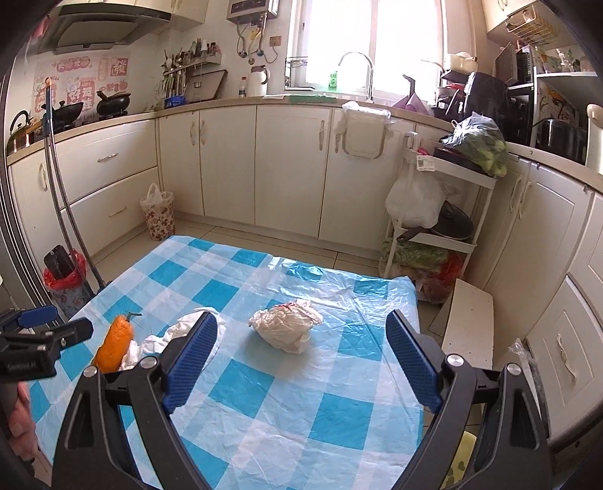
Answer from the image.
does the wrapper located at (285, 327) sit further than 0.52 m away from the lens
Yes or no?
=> No.
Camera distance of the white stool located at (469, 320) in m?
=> 0.514 m.
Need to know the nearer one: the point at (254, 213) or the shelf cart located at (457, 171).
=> The shelf cart located at (457, 171).
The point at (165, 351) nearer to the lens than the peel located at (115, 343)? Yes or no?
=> Yes.
